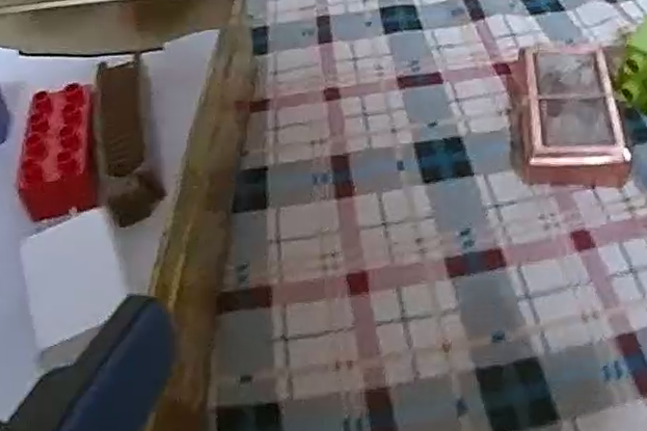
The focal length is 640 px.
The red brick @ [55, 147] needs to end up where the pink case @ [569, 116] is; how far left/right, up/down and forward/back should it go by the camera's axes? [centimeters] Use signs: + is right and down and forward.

[+21.0, -1.3, +2.1]

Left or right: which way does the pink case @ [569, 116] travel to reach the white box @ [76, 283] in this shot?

left

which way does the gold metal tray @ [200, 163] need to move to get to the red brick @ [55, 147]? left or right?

left

